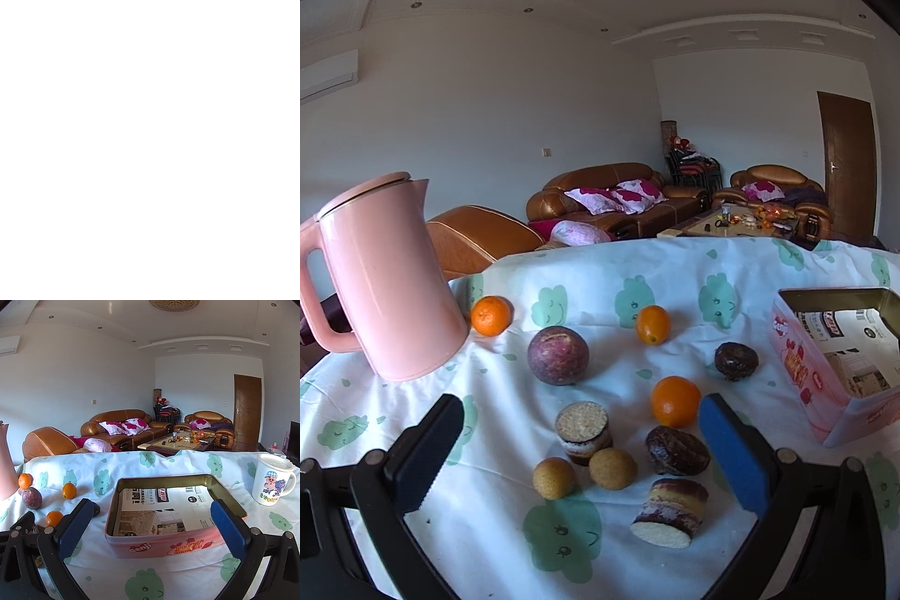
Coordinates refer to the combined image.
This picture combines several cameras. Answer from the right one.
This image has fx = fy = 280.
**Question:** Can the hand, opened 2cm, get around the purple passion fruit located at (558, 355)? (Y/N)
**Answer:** N.

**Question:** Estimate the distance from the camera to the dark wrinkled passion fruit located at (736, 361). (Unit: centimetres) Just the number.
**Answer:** 19.3

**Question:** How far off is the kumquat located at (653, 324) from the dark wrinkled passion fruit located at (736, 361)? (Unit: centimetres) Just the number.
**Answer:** 8.5

